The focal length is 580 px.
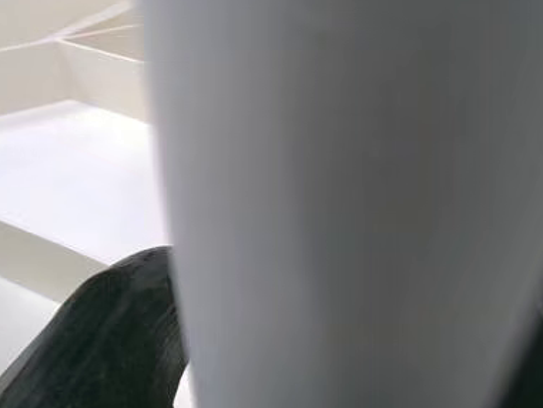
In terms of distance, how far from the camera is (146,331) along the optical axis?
71 millimetres

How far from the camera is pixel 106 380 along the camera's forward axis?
64mm

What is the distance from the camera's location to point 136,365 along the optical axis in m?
0.069

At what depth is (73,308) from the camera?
0.074 metres

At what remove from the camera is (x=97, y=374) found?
2.52 inches

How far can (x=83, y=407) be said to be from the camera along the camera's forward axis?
0.061 meters
